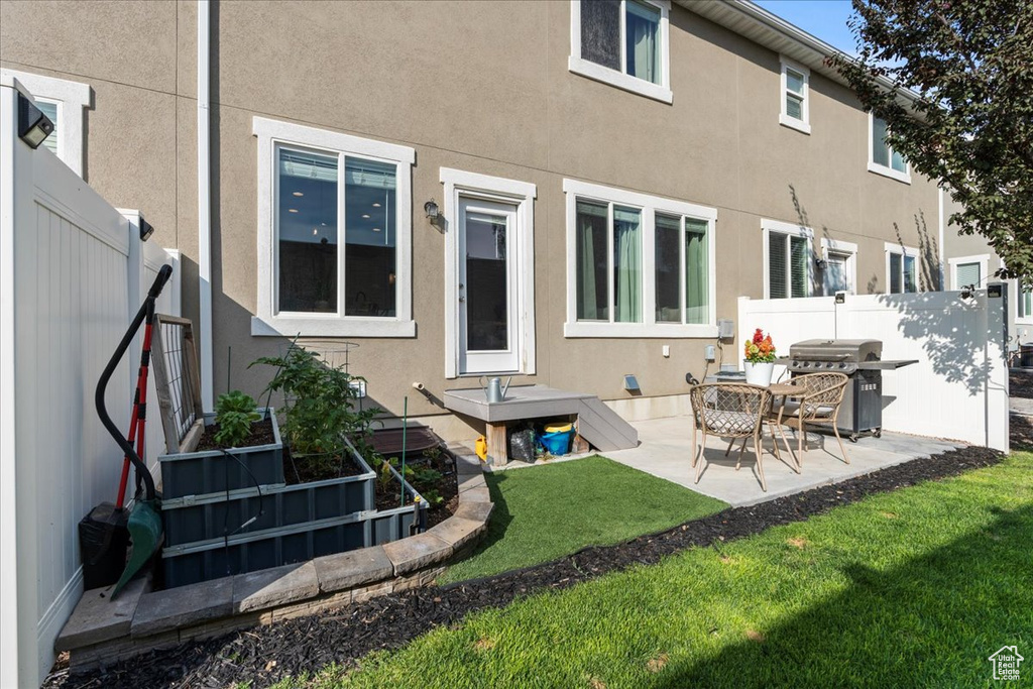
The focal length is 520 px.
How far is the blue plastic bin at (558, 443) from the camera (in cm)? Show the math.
Edge pixels: (538, 439), (573, 439)
Real span ~ 37.0 cm
Span in the image = 573 - 538 = 35 px
Depth = focal length * real span / span in the image = 520 * 37.0 / 35 = 549.7 cm
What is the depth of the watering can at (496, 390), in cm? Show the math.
Edge pixels: (479, 380), (512, 380)
Real span ~ 32.8 cm
Span in the image = 512 - 479 = 33 px
Depth = focal length * real span / span in the image = 520 * 32.8 / 33 = 516.8 cm
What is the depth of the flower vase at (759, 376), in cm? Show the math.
Edge pixels: (743, 364), (774, 364)
Real span ~ 33.0 cm
Span in the image = 774 - 743 = 31 px
Depth = focal length * real span / span in the image = 520 * 33.0 / 31 = 553.5 cm
